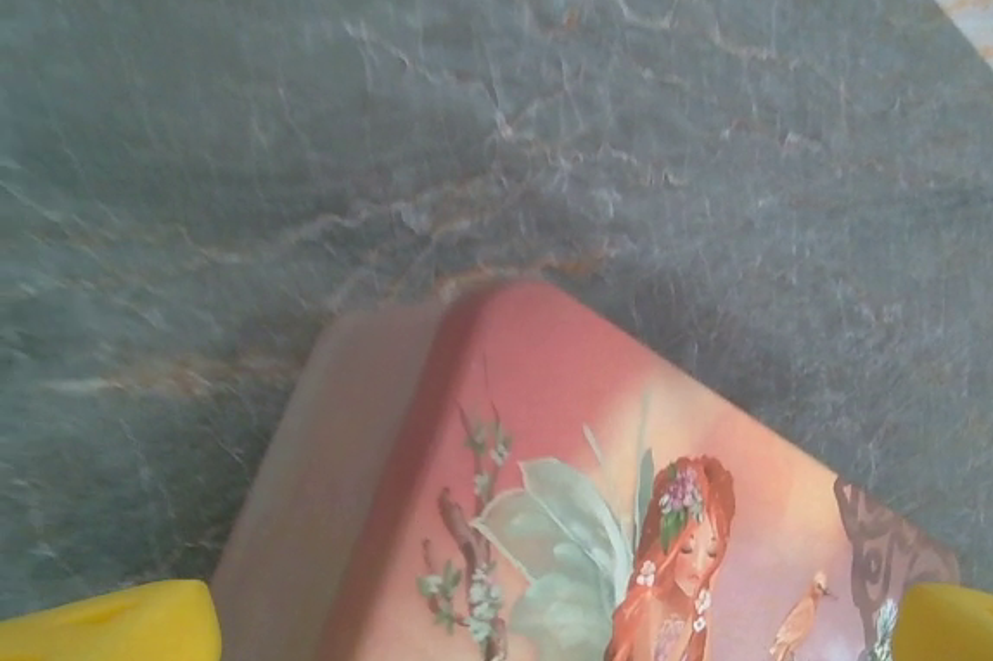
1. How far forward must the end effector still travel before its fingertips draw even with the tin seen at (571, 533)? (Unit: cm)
3.7 centimeters.
